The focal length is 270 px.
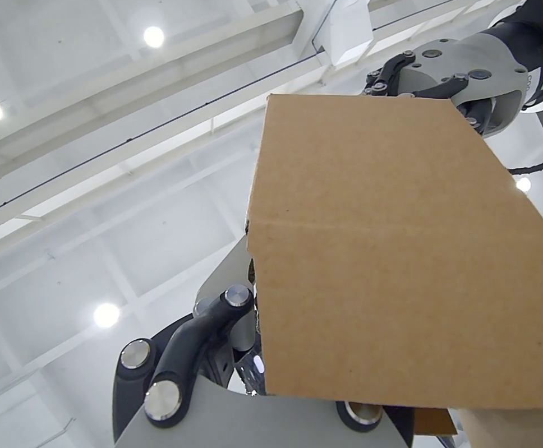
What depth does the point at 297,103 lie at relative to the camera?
104 mm

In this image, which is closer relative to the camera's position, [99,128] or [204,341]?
[204,341]

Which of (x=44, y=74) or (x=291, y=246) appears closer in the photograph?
(x=291, y=246)

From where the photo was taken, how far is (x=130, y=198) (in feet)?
11.909

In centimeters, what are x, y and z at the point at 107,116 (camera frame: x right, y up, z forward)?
(-204.1, 131.0, 326.5)

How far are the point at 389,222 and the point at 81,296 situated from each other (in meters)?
4.285

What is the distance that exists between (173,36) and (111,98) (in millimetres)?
1127

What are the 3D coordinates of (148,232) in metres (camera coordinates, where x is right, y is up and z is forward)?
(-1.679, -0.128, 3.657)

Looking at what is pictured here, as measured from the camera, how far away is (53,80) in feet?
10.005

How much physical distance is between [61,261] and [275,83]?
3.542m

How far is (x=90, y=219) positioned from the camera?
11.582 feet

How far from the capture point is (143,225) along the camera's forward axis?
365.1 centimetres

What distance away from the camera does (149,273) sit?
11.931 feet

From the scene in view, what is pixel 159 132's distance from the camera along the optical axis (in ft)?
10.096

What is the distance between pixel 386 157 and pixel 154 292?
394.6 cm

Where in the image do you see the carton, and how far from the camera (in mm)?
(397, 264), 58 mm

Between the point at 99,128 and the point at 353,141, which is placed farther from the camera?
the point at 99,128

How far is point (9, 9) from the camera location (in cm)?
291.2
